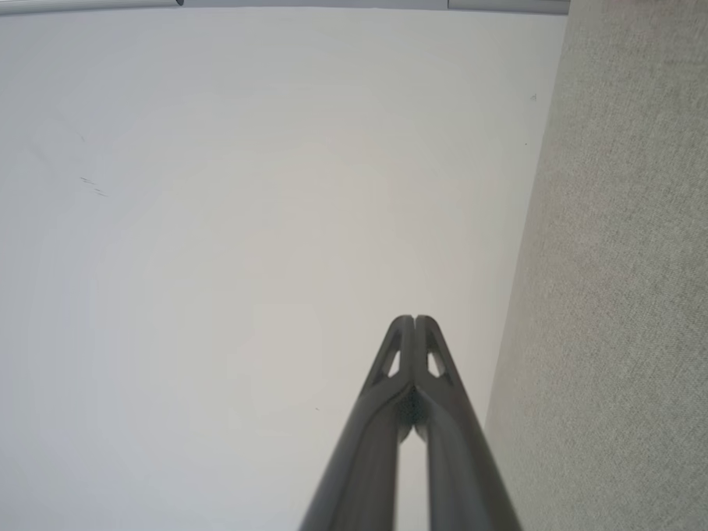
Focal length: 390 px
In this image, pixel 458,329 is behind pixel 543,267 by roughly 32.2 centimeters.
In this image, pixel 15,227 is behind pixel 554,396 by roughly 31.3 centimeters.
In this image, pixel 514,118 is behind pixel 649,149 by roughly 33.3 centimeters.
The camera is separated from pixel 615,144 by 20.3 centimeters.
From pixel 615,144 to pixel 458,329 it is 47.1 centimeters.
